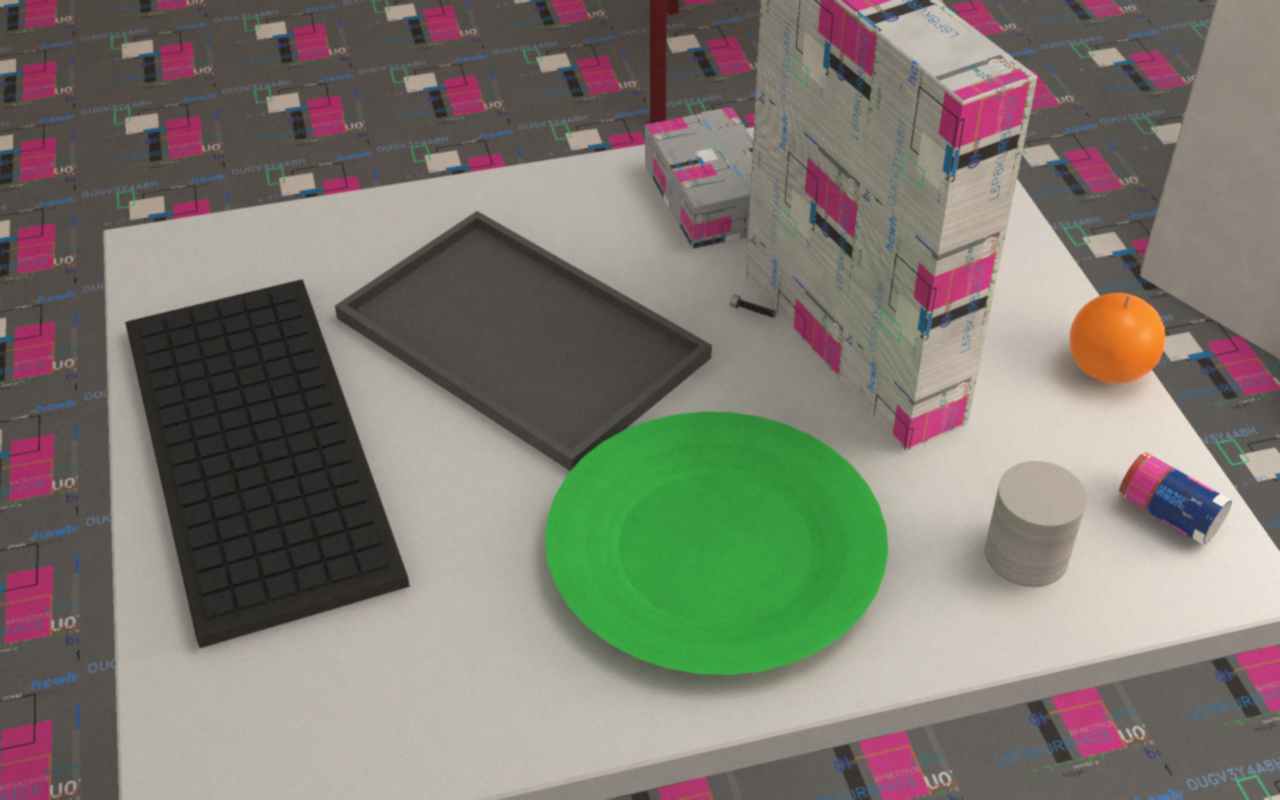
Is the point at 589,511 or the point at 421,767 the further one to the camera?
the point at 589,511

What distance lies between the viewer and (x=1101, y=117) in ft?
8.91

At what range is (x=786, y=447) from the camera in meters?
1.05

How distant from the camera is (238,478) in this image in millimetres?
1026

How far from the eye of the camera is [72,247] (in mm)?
2487

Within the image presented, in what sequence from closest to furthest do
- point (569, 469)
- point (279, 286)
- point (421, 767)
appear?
point (421, 767) → point (569, 469) → point (279, 286)

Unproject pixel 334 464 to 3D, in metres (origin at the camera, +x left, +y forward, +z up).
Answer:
(0.200, 1.035, -0.042)

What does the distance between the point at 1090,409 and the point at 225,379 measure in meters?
0.60

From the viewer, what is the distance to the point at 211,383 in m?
1.09

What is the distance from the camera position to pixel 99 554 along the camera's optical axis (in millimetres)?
2046

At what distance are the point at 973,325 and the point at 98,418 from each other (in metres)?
1.56

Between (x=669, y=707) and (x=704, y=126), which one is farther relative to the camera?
(x=704, y=126)

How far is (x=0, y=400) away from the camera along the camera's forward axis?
2247 millimetres

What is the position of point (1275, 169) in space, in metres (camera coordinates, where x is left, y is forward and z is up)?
(-0.858, 2.137, 0.311)

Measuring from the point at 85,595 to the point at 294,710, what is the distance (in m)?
1.19

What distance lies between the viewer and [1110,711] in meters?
1.87

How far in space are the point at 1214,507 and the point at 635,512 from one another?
36.1cm
